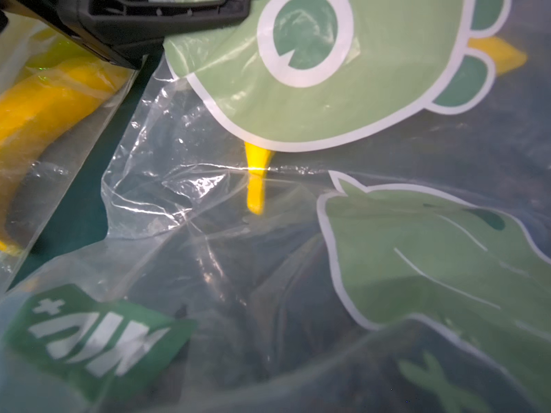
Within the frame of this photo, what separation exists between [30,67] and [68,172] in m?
0.08

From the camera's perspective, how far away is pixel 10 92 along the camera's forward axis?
0.525 ft

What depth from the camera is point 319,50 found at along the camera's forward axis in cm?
11.8

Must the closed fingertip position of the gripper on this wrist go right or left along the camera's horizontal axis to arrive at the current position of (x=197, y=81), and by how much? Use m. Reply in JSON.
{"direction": "left", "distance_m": 0.038}

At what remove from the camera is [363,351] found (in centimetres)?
7.6

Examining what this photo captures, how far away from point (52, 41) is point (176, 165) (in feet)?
0.49

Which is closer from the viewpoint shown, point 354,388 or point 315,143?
point 354,388

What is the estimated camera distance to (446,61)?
0.11m

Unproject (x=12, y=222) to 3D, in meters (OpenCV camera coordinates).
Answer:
(-0.192, 0.011, 0.153)

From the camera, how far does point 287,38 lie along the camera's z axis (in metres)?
0.12

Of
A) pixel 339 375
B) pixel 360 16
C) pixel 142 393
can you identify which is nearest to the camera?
pixel 142 393

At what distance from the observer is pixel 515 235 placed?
13.3cm

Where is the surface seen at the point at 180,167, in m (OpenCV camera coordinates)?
(-0.067, -0.026, 0.157)

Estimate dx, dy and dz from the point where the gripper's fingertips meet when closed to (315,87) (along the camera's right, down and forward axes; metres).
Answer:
(0.028, -0.106, 0.026)

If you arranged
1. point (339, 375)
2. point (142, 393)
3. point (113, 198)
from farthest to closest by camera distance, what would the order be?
point (113, 198) → point (339, 375) → point (142, 393)

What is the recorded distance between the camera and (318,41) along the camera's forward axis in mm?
117

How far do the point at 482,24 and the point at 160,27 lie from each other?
0.515ft

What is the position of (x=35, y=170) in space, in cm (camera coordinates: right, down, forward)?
(-19.8, -2.8, 17.2)

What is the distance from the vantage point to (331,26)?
4.49 inches

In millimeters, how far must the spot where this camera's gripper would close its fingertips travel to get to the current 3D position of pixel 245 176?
86

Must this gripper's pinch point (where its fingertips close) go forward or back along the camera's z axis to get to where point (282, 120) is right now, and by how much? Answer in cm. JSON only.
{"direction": "forward", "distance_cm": 3.3}

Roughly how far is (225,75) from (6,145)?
17.5cm

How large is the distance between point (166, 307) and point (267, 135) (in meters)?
0.11

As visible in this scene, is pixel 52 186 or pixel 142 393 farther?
pixel 52 186

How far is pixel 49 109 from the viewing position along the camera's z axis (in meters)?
0.17

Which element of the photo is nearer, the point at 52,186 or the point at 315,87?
the point at 315,87
